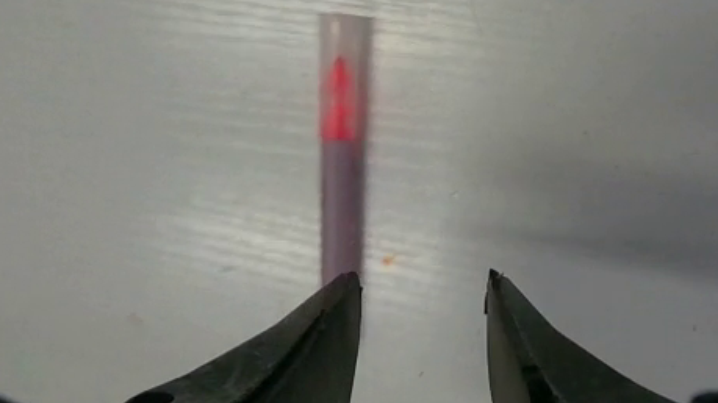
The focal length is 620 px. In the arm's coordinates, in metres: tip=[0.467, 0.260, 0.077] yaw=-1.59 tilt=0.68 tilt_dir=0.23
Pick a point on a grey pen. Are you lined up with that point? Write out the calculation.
Grey pen: at (344, 35)
Spot straight below the gripper: (457, 237)
Offset right in the image ≈ -0.034 m
Offset up in the image ≈ 0.062 m
Image right, in the arm's axes = (cos(yaw), sin(yaw)) = (cos(-1.59), sin(-1.59)) = (-0.019, -1.000)
Image up, in the arm's axes = (-sin(yaw), cos(yaw)) = (1.000, -0.019)
Move = offset right × image right + offset up × image up = -0.034 × (-0.019, -1.000) + 0.062 × (1.000, -0.019) = (0.063, 0.033) m
Target = tip + move = (0.467, 0.260) + (0.063, 0.033) = (0.530, 0.293) m
Length of the move = √(0.063² + 0.033²) = 0.071 m
Lined up (within 0.02 m)? 0.071 ≥ 0.02, so no
